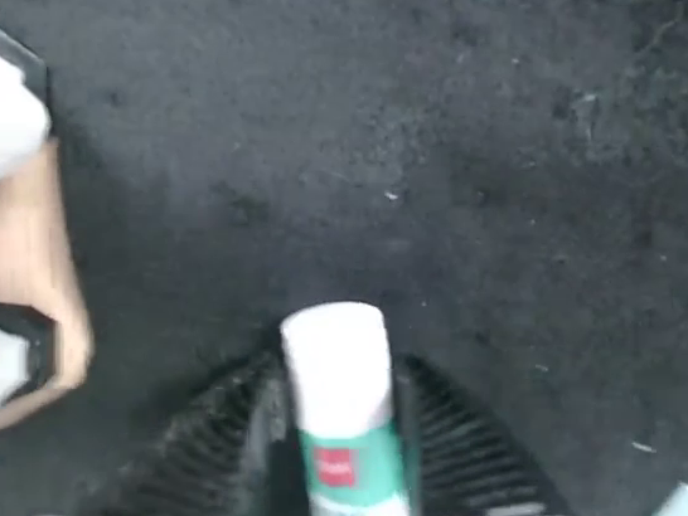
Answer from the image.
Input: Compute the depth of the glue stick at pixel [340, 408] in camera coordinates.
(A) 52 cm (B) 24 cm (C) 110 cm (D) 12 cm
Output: (D)
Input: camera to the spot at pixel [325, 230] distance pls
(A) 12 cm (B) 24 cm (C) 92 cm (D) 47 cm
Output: (A)
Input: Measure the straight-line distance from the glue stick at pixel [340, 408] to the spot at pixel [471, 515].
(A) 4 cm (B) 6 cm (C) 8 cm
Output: (A)
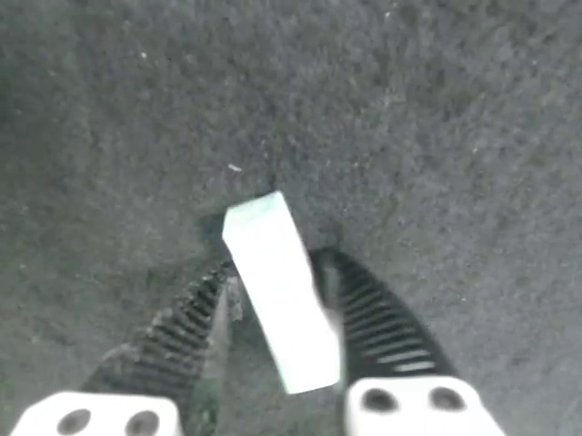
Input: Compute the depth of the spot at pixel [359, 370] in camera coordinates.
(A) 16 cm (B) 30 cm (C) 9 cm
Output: (C)
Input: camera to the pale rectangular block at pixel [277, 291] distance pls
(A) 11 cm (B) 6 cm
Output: (A)
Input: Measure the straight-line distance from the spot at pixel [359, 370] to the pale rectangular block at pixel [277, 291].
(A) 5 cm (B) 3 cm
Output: (B)
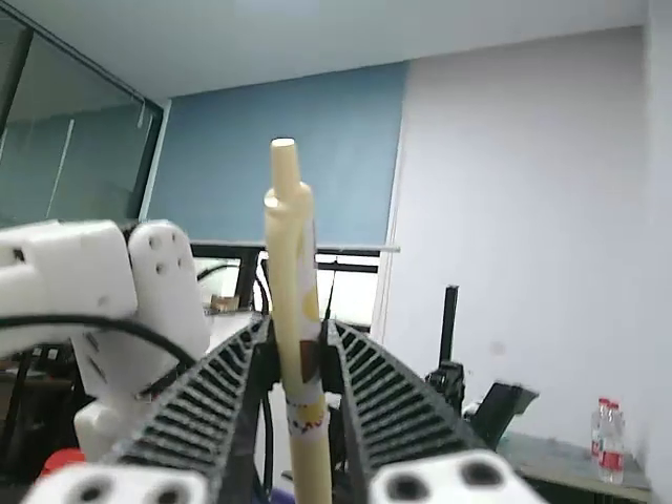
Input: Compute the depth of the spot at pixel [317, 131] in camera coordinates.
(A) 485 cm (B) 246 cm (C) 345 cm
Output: (B)
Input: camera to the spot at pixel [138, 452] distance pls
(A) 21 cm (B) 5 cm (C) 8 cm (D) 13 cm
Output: (C)
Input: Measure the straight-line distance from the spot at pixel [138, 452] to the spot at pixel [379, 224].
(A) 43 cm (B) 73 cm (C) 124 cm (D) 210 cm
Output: (D)
